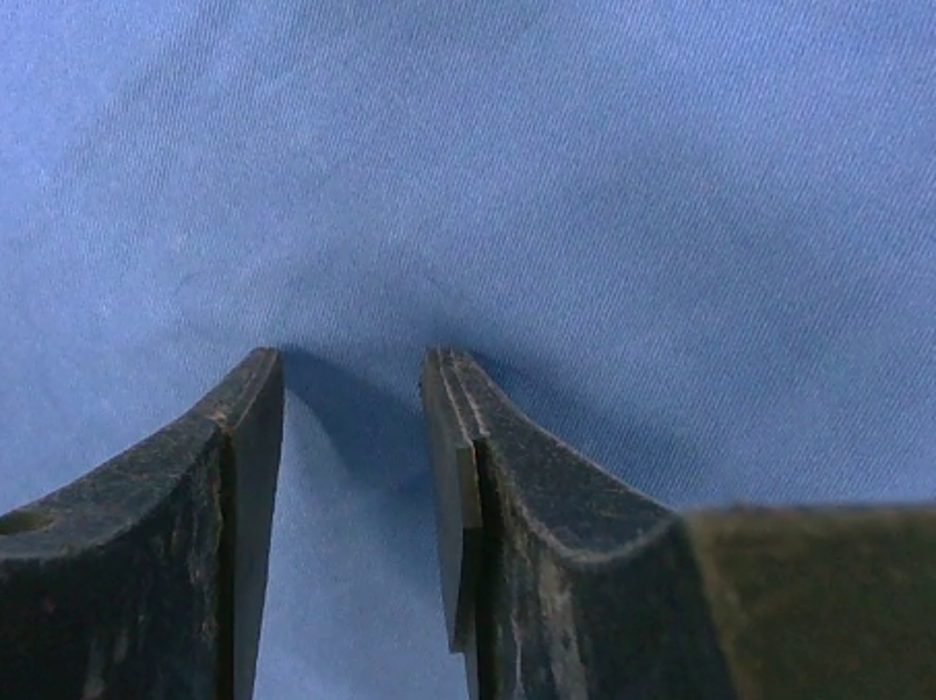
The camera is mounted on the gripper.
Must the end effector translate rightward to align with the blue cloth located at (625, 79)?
yep
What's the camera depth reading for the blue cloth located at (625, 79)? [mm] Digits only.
127
